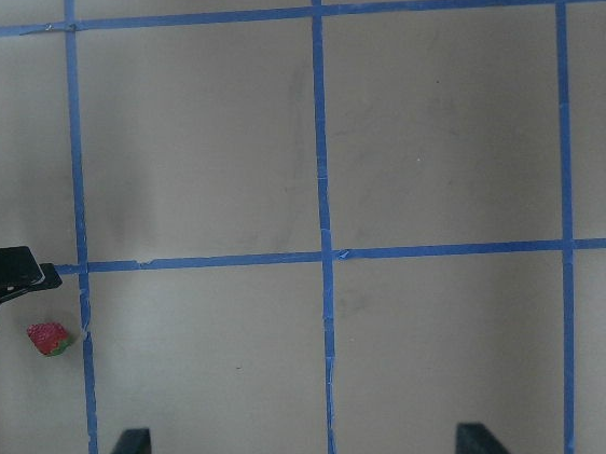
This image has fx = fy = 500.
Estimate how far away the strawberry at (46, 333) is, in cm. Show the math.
Physical size: about 3.4 cm
Edge pixels: (39, 323), (61, 352)
Apparent size = sqrt((61 - 39)^2 + (352 - 323)^2) = 36 px
Distance from the camera = focal length * physical size / apparent size = 500 * 3.4 / 36 = 47.2 cm
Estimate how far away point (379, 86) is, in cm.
48.3
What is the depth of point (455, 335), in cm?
49.6
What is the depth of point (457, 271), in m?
0.493
